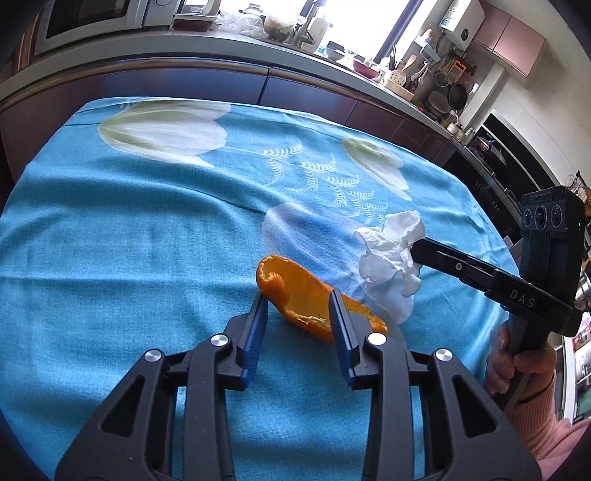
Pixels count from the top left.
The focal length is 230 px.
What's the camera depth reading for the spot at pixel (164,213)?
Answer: 5.3 inches.
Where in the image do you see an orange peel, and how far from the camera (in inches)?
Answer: (295,292), 4.6 inches
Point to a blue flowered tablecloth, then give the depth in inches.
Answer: (129,252), 4.3 inches
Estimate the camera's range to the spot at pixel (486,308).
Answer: 8.9 inches.
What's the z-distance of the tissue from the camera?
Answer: 5.4 inches.
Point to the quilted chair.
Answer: Not in the image.
